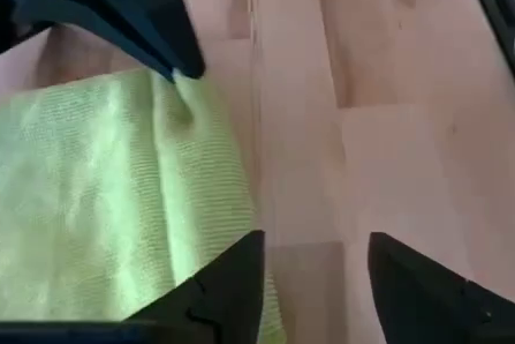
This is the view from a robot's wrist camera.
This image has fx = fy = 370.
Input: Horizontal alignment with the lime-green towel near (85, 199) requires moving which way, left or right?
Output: left
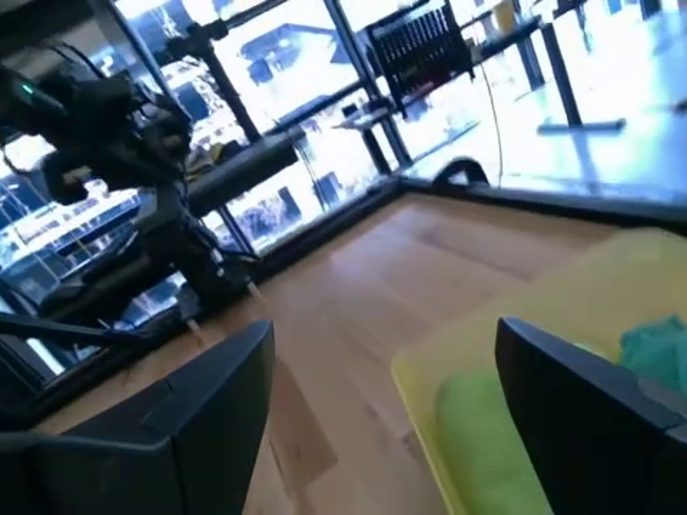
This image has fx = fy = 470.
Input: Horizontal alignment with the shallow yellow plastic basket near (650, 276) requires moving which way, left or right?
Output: right
